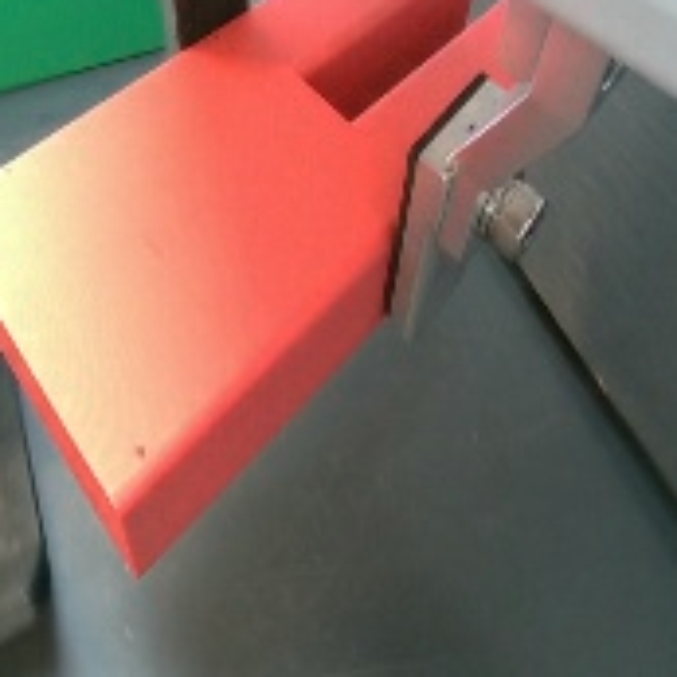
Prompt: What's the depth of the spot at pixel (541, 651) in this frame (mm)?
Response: It's about 206 millimeters away.

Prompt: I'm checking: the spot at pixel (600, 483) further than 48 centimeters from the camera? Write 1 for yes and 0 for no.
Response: 0

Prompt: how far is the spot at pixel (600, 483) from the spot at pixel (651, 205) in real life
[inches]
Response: approx 3.2 inches

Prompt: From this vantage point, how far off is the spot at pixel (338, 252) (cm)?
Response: Roughly 12.8 centimeters.

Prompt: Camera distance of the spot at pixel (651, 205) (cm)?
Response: I'd estimate 23.8 centimeters.

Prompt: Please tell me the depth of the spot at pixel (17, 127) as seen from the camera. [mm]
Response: Looks like 296 millimeters.

